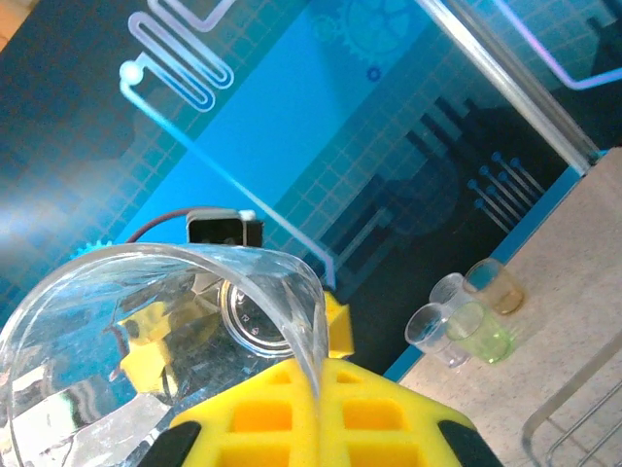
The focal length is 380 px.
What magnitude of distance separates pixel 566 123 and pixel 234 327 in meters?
0.83

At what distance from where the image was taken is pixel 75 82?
2.185 ft

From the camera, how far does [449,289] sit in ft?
2.24

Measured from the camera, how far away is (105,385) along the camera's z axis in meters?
0.12

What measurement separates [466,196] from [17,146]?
0.86m

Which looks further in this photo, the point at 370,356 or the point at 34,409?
the point at 370,356

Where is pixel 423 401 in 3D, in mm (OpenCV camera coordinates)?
(20, 30, 69)

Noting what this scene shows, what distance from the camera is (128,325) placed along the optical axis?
0.13 meters

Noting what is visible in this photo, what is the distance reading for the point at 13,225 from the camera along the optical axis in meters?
0.70

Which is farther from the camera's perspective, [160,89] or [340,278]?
[340,278]

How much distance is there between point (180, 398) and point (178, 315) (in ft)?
0.09

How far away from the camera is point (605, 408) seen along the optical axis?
1.385ft

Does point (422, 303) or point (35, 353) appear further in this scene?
point (422, 303)

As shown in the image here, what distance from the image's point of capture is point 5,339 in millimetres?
89

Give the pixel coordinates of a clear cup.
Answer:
(435, 333)

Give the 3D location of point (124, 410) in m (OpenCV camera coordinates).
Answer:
(-0.060, 0.055, 0.121)

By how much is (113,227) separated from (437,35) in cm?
71.7

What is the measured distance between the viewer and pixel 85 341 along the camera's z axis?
11.4cm
